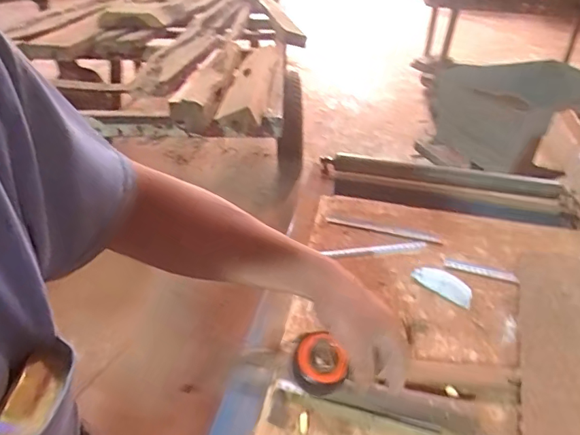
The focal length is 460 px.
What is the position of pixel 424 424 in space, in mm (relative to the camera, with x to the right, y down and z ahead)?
(150, 231, 506)

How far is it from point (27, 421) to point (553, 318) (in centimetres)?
55.5

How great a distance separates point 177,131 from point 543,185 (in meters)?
0.883

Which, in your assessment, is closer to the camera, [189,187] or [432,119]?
[189,187]

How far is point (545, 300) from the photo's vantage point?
23.29 inches

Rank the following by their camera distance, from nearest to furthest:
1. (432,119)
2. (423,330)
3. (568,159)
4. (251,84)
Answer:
1. (423,330)
2. (568,159)
3. (251,84)
4. (432,119)

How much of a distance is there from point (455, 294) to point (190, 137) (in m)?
0.827

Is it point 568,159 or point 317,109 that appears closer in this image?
point 568,159

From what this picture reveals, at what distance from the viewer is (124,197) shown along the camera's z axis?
1.313 feet

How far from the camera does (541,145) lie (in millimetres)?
1004

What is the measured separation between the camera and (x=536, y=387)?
1.577 ft

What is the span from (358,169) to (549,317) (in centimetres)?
47.9

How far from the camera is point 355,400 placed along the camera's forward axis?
52.5cm

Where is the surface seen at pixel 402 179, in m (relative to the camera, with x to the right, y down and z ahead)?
(0.227, -0.076, 0.913)

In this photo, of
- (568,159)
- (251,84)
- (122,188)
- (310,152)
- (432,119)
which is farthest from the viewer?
(432,119)

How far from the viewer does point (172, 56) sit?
5.312 ft

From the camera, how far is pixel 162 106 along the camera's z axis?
4.226ft

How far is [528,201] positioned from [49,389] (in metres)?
0.858

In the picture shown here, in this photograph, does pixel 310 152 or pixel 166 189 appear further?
pixel 310 152

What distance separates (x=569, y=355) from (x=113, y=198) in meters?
0.496

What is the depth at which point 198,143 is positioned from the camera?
122.6 centimetres

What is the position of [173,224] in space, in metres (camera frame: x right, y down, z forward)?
(-0.113, 0.007, 0.459)

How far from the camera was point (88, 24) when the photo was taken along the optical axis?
1.648 m
